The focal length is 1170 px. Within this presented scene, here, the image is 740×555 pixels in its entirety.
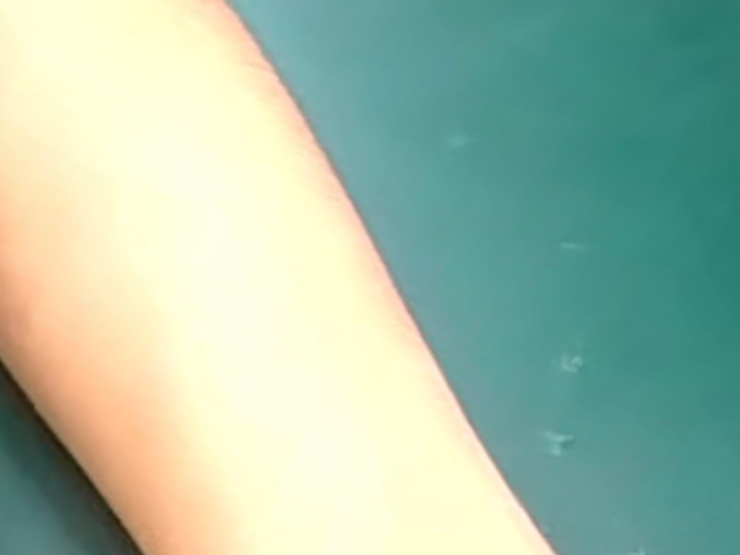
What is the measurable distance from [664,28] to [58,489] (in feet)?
0.694

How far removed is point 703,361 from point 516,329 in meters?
0.042

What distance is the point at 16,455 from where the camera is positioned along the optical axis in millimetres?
254

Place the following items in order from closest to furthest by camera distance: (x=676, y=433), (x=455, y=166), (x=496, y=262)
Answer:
1. (x=676, y=433)
2. (x=496, y=262)
3. (x=455, y=166)

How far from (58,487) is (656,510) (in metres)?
0.124

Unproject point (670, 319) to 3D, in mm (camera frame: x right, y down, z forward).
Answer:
(68, 10, 266)

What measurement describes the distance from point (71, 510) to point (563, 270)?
0.123 meters

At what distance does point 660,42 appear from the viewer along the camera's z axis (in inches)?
13.18

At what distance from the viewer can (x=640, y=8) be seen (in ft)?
1.143

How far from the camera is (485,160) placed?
307 millimetres

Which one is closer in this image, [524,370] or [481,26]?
[524,370]

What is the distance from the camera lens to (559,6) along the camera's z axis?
35.0 centimetres

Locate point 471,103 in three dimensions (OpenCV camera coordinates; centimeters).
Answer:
(2.8, -4.9, 32.6)

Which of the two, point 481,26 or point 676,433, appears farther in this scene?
point 481,26

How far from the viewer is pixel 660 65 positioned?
1.067 feet

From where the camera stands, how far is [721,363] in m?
0.257

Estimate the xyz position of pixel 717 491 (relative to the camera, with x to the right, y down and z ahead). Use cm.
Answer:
(7.0, 4.3, 23.7)

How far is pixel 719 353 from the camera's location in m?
0.258

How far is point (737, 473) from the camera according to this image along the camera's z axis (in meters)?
0.239

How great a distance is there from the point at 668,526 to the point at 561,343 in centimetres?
5.0

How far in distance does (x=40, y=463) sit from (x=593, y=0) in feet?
0.686

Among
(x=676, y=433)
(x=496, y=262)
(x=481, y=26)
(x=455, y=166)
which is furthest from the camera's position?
(x=481, y=26)

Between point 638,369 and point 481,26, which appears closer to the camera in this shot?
point 638,369
